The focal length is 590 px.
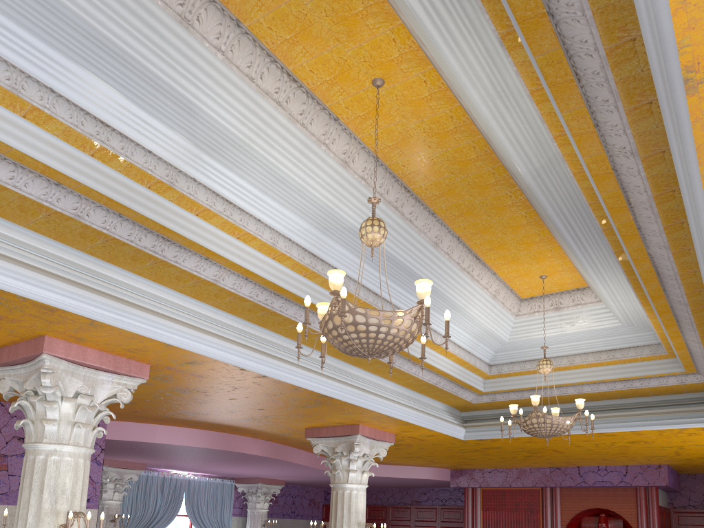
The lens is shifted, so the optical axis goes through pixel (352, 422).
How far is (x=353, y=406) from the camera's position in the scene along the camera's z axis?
7528 millimetres

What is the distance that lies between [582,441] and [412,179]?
5966mm

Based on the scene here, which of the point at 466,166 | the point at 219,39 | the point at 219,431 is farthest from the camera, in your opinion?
the point at 219,431

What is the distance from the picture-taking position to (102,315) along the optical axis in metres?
4.54

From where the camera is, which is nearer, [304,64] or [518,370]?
[304,64]

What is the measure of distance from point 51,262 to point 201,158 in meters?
1.35

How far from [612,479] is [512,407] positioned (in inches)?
272

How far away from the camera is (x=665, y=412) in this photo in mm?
8341

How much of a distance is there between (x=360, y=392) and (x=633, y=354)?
12.5ft

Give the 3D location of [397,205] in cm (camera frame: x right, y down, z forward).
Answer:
(43, -207, 563)

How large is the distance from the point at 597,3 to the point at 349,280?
391cm

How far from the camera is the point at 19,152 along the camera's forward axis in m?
3.54

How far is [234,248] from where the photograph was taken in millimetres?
4950

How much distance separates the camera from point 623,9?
232 cm

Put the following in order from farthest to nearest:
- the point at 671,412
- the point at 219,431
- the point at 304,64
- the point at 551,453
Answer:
the point at 551,453
the point at 219,431
the point at 671,412
the point at 304,64

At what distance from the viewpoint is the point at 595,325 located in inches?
310

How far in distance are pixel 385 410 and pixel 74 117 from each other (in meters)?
5.09

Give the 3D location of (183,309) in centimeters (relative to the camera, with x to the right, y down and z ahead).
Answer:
(-155, -104, 542)

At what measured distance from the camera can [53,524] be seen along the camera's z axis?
17.0ft

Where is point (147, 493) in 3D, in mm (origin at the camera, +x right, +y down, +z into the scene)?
(-4970, 1725, 14306)

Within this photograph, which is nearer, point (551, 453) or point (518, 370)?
point (518, 370)

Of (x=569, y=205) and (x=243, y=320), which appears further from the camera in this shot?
(x=243, y=320)

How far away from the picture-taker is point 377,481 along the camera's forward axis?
16247 mm
